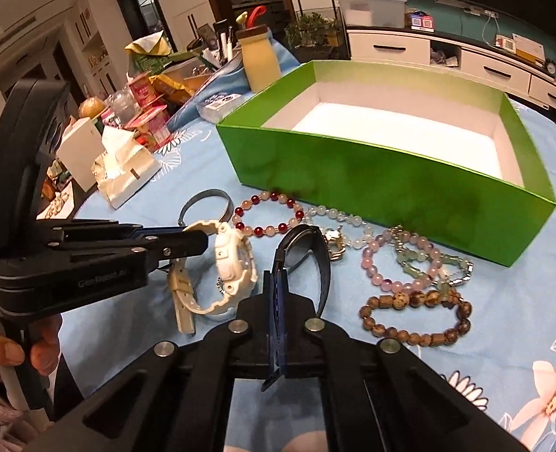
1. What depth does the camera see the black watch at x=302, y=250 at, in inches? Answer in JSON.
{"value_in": 6.6}
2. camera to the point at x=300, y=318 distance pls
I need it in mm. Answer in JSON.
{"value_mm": 91}
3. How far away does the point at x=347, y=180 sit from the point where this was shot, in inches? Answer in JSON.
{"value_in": 6.6}
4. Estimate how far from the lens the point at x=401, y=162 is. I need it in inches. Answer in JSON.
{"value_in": 5.1}
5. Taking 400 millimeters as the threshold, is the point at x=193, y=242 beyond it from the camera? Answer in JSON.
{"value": false}
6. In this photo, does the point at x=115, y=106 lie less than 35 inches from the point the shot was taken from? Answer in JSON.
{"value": true}
